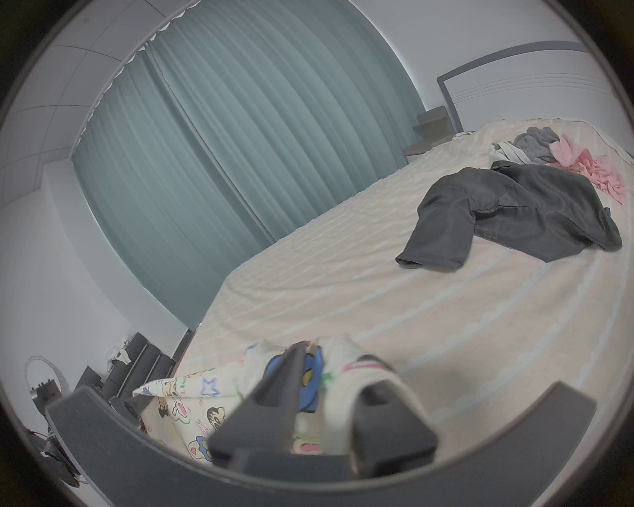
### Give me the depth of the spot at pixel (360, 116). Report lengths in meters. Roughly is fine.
1.03 meters

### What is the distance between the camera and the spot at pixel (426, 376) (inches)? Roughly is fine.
6 inches

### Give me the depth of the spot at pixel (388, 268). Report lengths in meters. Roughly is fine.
0.35 meters

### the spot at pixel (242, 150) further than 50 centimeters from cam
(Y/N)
Y

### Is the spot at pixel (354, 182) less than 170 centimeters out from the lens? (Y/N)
Y

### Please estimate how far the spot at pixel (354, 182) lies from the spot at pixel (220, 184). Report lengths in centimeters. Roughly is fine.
103 centimeters

